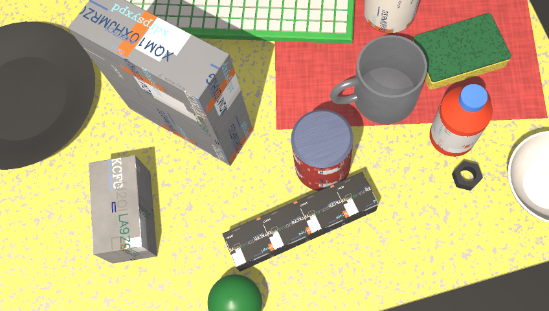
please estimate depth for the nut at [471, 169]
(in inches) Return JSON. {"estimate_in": 31.4}
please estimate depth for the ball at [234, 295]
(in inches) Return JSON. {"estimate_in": 28.2}
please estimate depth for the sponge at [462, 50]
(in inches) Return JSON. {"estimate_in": 32.7}
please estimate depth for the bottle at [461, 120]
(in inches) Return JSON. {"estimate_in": 28.6}
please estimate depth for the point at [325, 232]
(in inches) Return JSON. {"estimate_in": 31.3}
